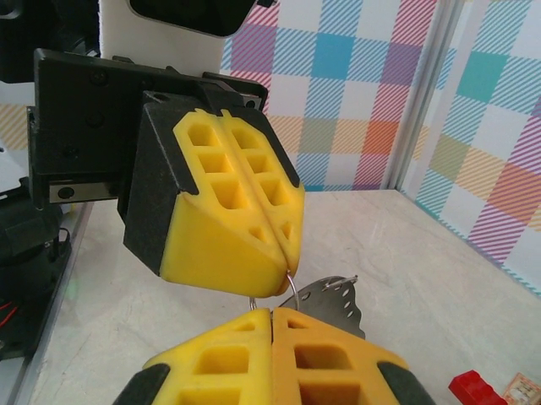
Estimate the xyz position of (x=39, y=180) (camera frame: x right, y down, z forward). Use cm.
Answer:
(-8.6, -0.9, 12.5)

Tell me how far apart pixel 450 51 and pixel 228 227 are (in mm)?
837

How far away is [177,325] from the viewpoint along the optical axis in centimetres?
40.9

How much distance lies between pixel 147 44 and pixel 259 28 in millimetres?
581

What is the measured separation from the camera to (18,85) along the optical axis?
212 millimetres

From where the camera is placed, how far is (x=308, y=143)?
790 mm

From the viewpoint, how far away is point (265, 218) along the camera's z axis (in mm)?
103

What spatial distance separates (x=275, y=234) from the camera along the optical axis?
0.334 feet

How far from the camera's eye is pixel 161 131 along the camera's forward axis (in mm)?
100

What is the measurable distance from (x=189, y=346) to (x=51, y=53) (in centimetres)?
9.7

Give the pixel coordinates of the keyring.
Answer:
(292,283)

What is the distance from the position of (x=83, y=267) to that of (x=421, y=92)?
78.9 centimetres

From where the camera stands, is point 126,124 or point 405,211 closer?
point 126,124

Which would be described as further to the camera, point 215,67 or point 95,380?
point 95,380

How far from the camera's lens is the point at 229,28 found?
12.2 centimetres

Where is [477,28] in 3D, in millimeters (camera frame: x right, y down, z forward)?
(427, -356, 667)

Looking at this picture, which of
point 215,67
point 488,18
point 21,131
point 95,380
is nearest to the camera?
point 215,67

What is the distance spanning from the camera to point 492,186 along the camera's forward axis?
2.120 feet
